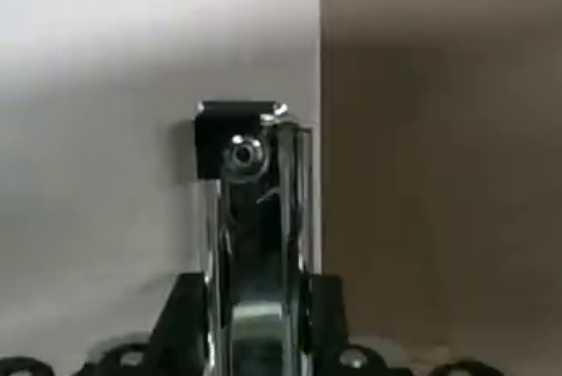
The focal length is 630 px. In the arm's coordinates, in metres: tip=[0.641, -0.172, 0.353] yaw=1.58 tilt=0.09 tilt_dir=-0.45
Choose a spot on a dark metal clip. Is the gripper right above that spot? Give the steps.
Dark metal clip: pixel (247, 267)
Spot straight below the gripper: (261, 308)
Gap right in the image ≈ -0.002 m
Gap up in the image ≈ 0.013 m
Image right, in the arm's axes = (cos(yaw), sin(yaw)) = (cos(1.58), sin(1.58)) = (-0.009, 1.000)
Image up, in the arm's axes = (-sin(yaw), cos(yaw)) = (-1.000, -0.009)
Move = gap right * image right + gap up * image up = -0.002 * (-0.009, 1.000) + 0.013 * (-1.000, -0.009) = (-0.013, -0.002) m
Goal = tip + move = (0.641, -0.172) + (-0.013, -0.002) = (0.628, -0.174) m
Distance to move = sqrt((-0.013)^2 + (-0.002)^2) = 0.013 m
Lined up (within 0.02 m)? 0.013 < 0.02, so yes
